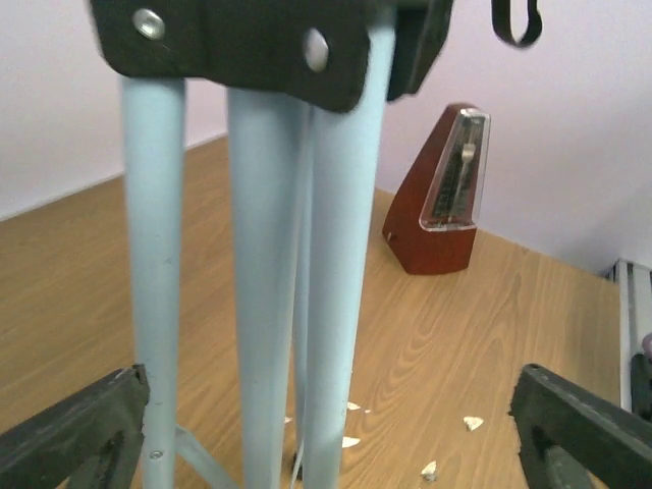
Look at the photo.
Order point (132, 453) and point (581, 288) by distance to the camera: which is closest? Point (132, 453), by the look of it.
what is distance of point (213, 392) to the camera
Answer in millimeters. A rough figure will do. About 349 mm from the camera.
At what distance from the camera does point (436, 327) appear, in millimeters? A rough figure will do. Maybe 445 mm.
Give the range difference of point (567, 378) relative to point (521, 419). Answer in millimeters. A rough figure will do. Point (567, 378) is 320 mm farther back.
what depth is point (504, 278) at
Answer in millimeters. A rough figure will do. Approximately 531 mm.
